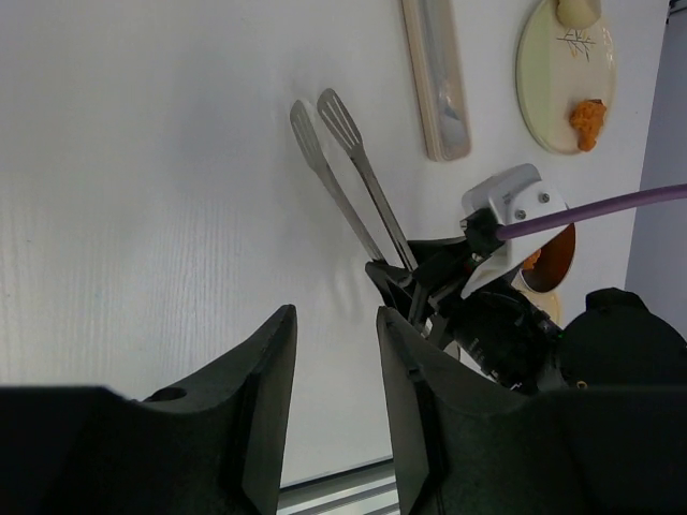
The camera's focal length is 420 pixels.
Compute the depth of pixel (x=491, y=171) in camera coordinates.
0.51 m
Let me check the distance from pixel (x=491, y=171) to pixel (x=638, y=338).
0.35 m
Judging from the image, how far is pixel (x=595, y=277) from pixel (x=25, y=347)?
0.73 m
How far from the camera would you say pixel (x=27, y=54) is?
0.27 m
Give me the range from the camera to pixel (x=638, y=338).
0.19 m
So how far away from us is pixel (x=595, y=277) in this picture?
0.67 m
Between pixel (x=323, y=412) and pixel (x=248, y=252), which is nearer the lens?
pixel (x=248, y=252)
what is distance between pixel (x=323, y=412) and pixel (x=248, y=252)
0.19 m
